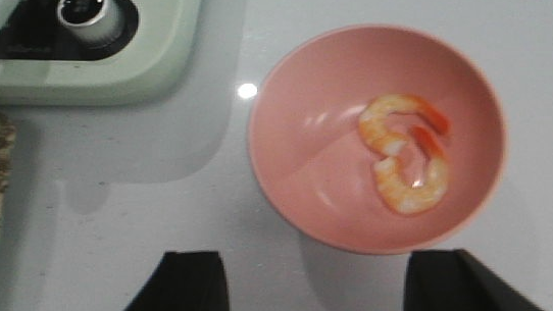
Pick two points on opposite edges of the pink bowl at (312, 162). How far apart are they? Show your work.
True span: about 13.3 cm
Opposite edges: (249, 139), (505, 139)
Span in pixels = 505 - 249 = 256 px
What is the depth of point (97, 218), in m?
0.328
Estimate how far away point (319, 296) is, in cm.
29.3
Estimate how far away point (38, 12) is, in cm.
32.3
